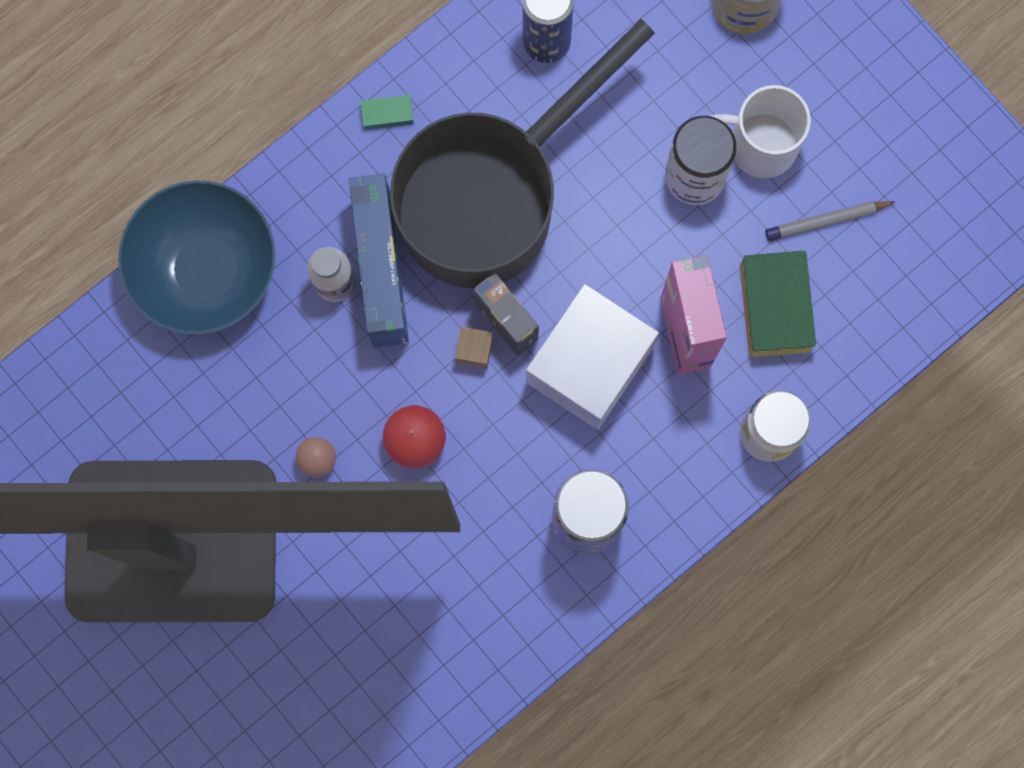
Q1. Tell me the distance from the viewpoint to the sponge seen at (777, 303).
(A) 1.08 meters (B) 0.56 meters (C) 2.09 meters (D) 4.03 meters
A1. C

Q2. Could you estimate how far the bowl seen at (196, 257) is from the camera?
(A) 3.83 meters (B) 6.88 meters (C) 2.14 meters
A2. C

Q3. Given the spot at pixel (180, 234) and the spot at pixel (541, 724), return the one farther from the camera.
(A) the spot at pixel (180, 234) (B) the spot at pixel (541, 724)
A3. B

Q4. the depth at the box seen at (591, 356)?
(A) 8.25 meters (B) 16.60 meters (C) 4.10 meters (D) 2.04 meters
A4. D

Q5. Estimate the distance from the camera to the spot at pixel (1007, 233).
(A) 0.53 meters (B) 1.06 meters (C) 2.14 meters
A5. C

Q6. Please give distance of the sponge seen at (777, 303) from the bowl seen at (196, 257).
(A) 0.62 meters (B) 0.30 meters
A6. A

Q7. Checking: how far is the spot at pixel (717, 172) from my camera right now?
(A) 2.03 meters (B) 1.10 meters
A7. A

